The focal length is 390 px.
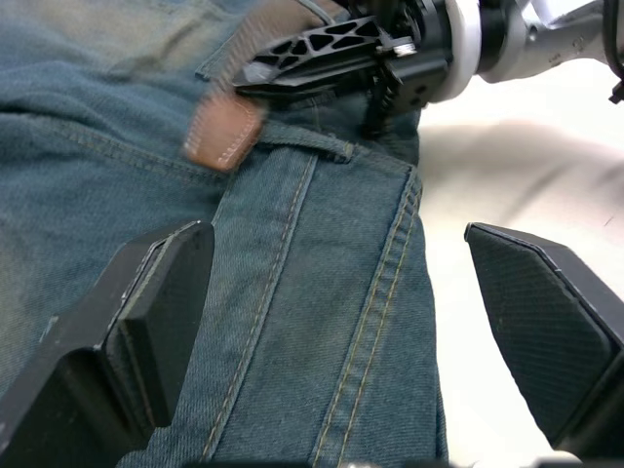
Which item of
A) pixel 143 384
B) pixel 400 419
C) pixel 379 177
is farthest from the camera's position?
pixel 379 177

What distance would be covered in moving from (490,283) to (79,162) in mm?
181

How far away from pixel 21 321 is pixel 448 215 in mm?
226

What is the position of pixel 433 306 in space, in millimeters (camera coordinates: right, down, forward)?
(57, 35, 181)

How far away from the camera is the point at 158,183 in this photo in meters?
0.187

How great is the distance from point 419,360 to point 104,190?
162 millimetres

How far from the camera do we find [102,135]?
0.183 m

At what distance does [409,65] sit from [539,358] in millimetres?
149

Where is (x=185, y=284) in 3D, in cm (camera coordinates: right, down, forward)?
(-2.6, 1.1, 7.9)

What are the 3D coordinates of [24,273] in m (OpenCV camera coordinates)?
(-0.120, 0.017, 0.159)

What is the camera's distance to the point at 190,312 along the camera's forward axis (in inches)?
3.26

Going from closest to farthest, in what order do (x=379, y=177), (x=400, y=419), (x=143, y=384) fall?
1. (x=143, y=384)
2. (x=400, y=419)
3. (x=379, y=177)

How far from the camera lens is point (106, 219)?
0.174 m

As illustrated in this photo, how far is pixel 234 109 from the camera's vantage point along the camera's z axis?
0.181m

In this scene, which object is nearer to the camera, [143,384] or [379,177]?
[143,384]

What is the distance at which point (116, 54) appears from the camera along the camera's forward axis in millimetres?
224

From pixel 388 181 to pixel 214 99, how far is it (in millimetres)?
99

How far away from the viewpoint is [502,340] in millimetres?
87

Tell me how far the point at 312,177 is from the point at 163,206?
75 millimetres

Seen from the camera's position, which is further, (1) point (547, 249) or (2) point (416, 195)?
(2) point (416, 195)

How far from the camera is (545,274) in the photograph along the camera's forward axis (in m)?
0.071

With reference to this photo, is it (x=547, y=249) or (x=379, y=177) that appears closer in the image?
(x=547, y=249)

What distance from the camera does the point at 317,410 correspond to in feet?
0.510
